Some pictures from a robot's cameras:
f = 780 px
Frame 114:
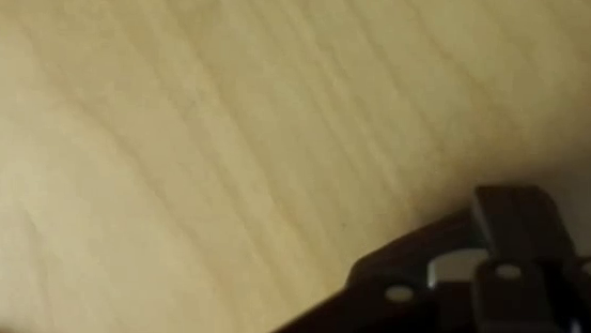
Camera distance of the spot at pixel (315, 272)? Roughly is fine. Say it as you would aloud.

Two hundred seven millimetres

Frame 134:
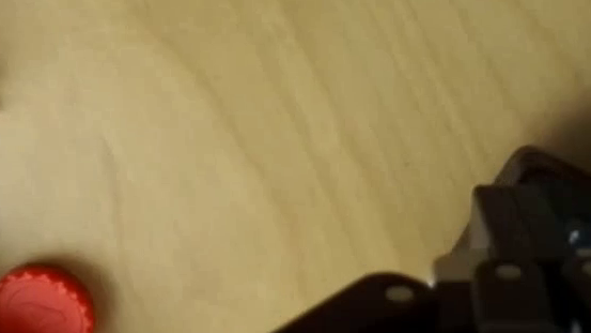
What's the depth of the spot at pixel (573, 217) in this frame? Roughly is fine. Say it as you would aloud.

One hundred seventy-eight millimetres

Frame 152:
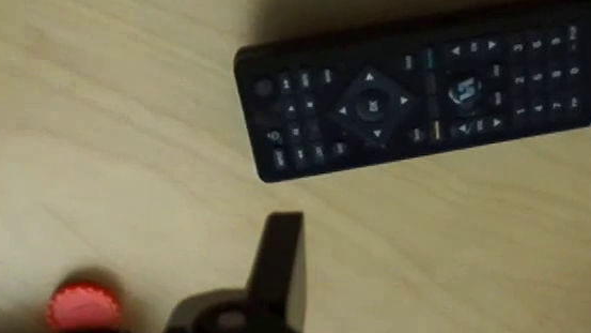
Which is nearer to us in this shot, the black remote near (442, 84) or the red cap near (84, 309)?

The black remote

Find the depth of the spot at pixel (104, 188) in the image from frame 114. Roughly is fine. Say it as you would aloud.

Two hundred six millimetres

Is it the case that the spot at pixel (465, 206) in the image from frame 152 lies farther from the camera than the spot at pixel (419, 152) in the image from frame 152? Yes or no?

Yes

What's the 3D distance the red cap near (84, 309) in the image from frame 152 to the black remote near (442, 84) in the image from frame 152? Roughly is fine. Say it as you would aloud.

One hundred ninety-four millimetres

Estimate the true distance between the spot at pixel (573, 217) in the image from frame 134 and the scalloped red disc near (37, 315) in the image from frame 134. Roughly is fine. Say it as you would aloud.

One hundred fifty-four millimetres

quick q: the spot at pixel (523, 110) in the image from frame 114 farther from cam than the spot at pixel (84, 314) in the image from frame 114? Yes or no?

No

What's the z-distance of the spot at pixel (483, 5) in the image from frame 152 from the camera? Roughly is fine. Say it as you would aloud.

Three hundred twelve millimetres

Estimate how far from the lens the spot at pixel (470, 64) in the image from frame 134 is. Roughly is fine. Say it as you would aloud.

One hundred ninety-six millimetres

